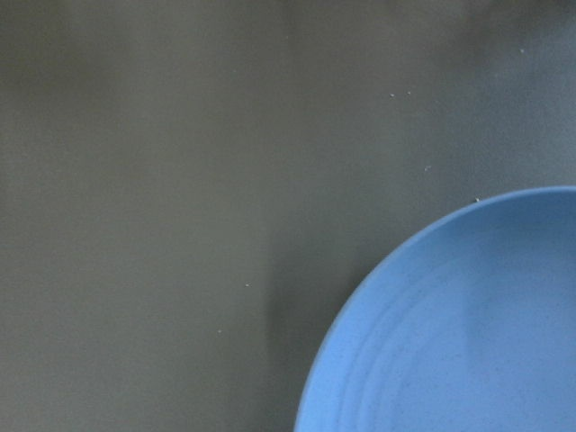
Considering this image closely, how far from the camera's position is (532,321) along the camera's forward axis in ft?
0.625

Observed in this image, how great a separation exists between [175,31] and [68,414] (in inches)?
7.12

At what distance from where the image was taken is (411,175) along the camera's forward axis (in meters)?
0.197

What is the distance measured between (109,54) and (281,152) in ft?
0.305

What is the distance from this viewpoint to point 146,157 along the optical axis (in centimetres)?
19.3

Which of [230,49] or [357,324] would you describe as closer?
[357,324]

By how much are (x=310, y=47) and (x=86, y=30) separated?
0.105 meters

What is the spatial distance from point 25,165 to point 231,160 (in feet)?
0.309

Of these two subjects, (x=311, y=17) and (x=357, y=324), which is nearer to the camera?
(x=357, y=324)

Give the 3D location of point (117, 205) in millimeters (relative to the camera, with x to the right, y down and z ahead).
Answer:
(-78, -6, 191)

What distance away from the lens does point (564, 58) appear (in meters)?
0.202

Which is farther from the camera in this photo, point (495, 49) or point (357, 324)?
point (495, 49)

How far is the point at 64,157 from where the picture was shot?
0.630 feet

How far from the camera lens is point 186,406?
18.6cm

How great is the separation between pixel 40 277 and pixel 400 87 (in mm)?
188

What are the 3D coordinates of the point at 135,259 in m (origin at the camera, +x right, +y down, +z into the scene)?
(-0.069, 0.019, 0.190)

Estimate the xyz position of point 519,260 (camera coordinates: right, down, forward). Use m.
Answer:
(0.105, 0.019, 0.190)

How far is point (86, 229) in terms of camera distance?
19.0 centimetres

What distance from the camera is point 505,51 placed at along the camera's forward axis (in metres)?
0.202

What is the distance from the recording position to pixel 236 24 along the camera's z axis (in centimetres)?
19.9

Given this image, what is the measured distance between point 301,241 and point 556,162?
0.127m
